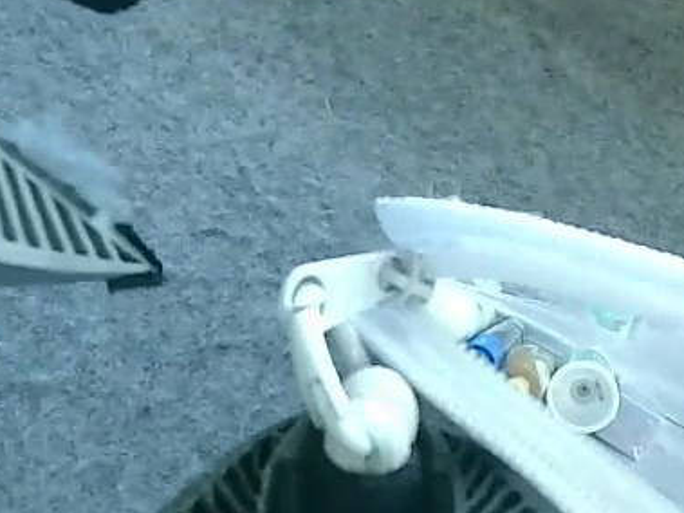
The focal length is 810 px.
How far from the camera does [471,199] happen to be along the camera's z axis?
35.0 centimetres

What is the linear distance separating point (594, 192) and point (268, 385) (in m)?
0.178

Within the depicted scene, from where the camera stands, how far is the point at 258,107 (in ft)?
1.170

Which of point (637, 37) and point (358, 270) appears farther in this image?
point (637, 37)

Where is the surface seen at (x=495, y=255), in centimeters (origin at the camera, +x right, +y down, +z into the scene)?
(2.3, 0.0, 12.2)

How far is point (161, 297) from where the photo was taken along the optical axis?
0.299 meters

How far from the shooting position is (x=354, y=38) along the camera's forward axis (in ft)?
1.284

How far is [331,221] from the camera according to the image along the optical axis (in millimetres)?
330

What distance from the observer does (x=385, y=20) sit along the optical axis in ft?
1.320

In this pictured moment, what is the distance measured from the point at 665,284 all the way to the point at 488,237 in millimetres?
27

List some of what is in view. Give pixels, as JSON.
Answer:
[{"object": "stationery", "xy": [538, 373]}]

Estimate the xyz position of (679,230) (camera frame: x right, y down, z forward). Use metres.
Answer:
(0.154, -0.012, 0.362)

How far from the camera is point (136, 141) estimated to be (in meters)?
0.335

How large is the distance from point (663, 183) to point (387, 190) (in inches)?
5.39

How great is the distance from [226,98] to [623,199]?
0.183m

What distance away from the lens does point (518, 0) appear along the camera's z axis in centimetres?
43.1

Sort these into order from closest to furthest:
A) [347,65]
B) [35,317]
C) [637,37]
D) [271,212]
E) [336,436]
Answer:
[336,436] < [35,317] < [271,212] < [347,65] < [637,37]

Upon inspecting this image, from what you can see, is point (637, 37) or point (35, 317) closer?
point (35, 317)
